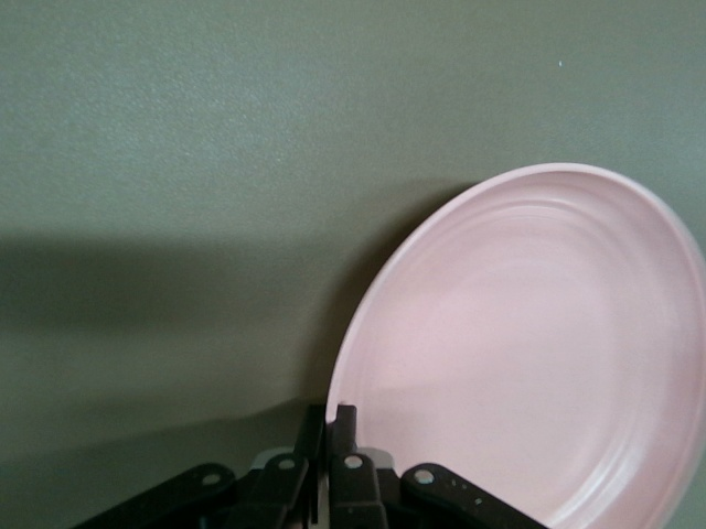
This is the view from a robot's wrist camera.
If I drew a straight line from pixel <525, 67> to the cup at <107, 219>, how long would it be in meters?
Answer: Not in frame
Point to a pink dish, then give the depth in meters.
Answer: <530, 353>, 0.190 m
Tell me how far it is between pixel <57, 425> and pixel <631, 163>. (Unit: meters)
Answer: 0.274
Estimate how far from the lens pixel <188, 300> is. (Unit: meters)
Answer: 0.142
